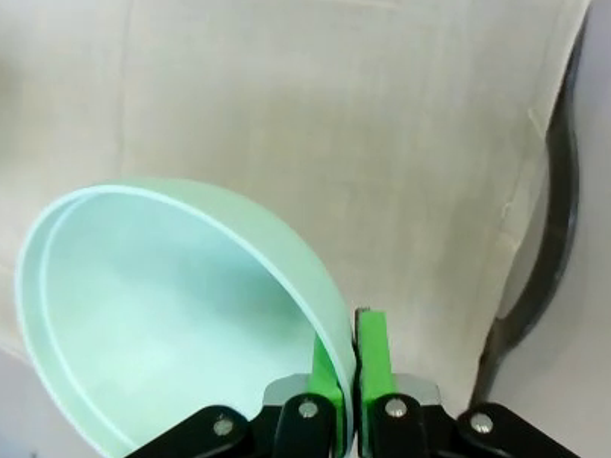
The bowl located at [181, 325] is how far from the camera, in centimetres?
18 cm
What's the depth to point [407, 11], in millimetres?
210 mm
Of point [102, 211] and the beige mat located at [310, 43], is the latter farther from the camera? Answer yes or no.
Yes
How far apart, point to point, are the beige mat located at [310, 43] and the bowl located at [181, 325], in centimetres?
13 cm
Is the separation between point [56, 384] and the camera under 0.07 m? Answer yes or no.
No
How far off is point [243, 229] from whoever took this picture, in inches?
5 in
